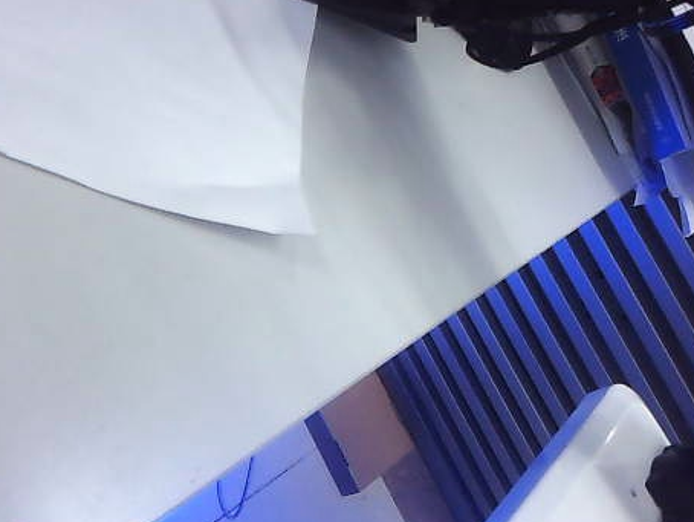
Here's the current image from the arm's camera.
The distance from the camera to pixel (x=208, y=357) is 1.0 feet.
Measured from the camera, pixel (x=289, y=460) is 4.0 feet away.
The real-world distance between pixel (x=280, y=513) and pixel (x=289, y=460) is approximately 0.3 feet.
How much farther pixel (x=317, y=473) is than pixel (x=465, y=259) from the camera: 2.6 feet.
